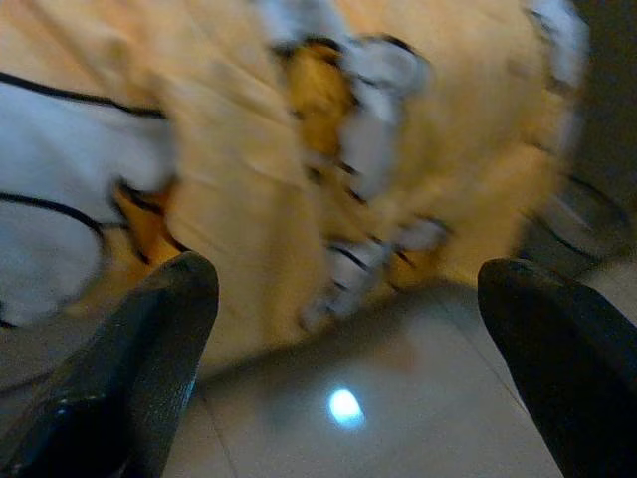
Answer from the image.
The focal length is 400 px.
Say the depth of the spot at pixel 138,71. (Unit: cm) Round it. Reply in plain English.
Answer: The depth at the spot at pixel 138,71 is 26 centimeters.
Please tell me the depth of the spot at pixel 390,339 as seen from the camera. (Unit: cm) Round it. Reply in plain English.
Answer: The z-distance from the camera to the spot at pixel 390,339 is 84 centimeters.
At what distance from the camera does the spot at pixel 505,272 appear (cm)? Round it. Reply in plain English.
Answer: From where the picture was taken, the spot at pixel 505,272 is about 9 centimeters away.
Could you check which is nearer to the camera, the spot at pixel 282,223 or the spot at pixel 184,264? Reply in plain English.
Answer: Looking at the spot at pixel 282,223 and the spot at pixel 184,264, the camera sits closer to the spot at pixel 184,264.
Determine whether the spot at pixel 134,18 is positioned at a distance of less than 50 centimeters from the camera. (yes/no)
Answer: yes
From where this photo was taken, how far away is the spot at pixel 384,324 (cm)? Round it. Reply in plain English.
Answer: Looking through the camera, the spot at pixel 384,324 is about 85 centimeters away.
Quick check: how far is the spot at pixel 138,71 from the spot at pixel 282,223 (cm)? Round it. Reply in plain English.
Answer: The spot at pixel 282,223 lies at a distance from the spot at pixel 138,71 of about 16 centimeters.
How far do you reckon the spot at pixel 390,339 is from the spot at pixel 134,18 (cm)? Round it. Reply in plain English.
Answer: The spot at pixel 390,339 and the spot at pixel 134,18 sit about 73 centimeters from each other.
